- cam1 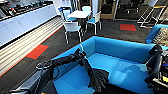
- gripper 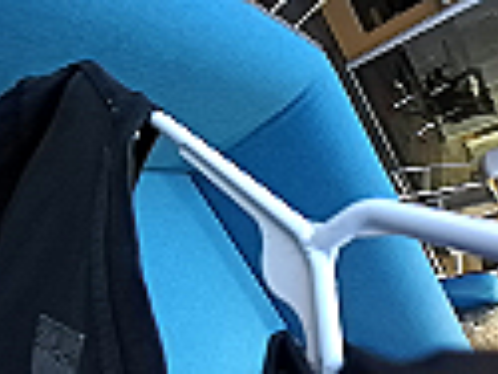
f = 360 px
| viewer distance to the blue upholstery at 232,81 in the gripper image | 501 millimetres |
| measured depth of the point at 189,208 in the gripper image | 713 millimetres |
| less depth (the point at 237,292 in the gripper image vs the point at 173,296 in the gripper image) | The point at 173,296 in the gripper image |
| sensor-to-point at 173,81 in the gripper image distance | 448 millimetres |
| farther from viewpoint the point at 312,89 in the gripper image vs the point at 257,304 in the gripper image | The point at 257,304 in the gripper image |
